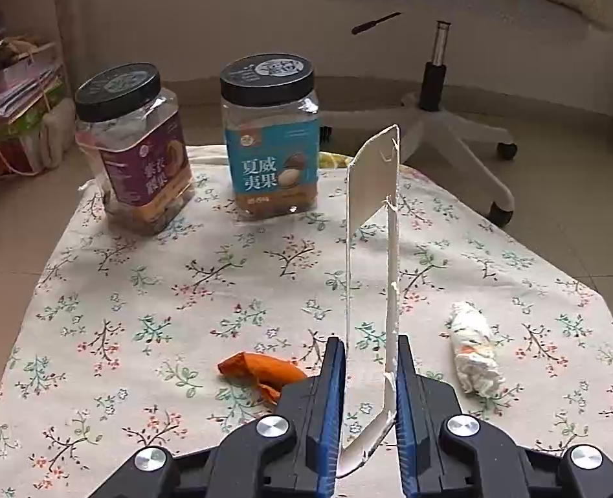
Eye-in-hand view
**Estimate the camera's range to the tabletop at <129, 290>.
A. 377 millimeters
B. 184 millimeters**
A. 377 millimeters

**Estimate the camera's range to the rolled patterned tissue at <476, 349>.
A. 496 millimeters
B. 168 millimeters
C. 289 millimeters
D. 853 millimeters**
C. 289 millimeters

**Estimate the camera's range to pixel <351, 407>.
A. 200 millimeters
B. 290 millimeters
C. 606 millimeters
D. 419 millimeters**
B. 290 millimeters

**Estimate the camera's range to the orange scrap at <261, 368>.
A. 291 millimeters
B. 524 millimeters**
A. 291 millimeters

**Estimate the camera's range to pixel <525, 94>.
A. 654 millimeters
B. 199 millimeters
C. 361 millimeters
D. 1186 millimeters**
D. 1186 millimeters

